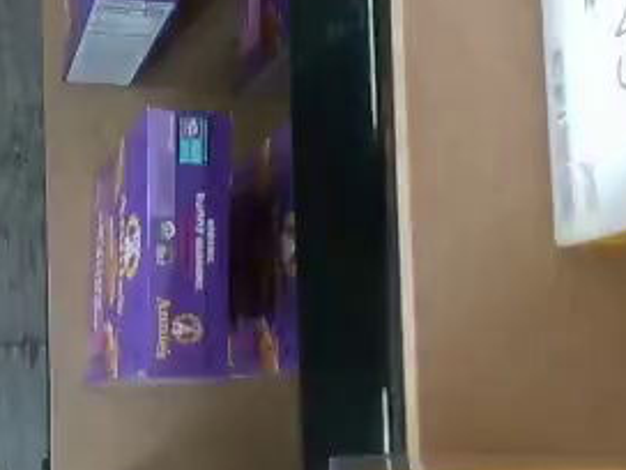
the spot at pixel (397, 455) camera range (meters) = 0.261
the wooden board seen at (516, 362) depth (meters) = 0.261
